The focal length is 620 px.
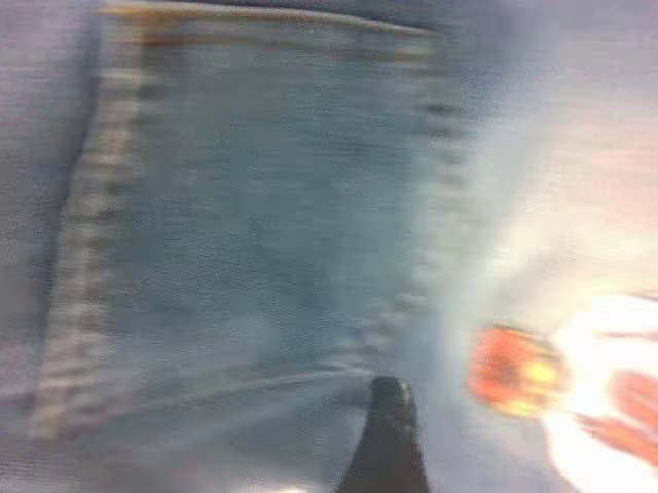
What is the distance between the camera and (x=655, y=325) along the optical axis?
0.563 ft
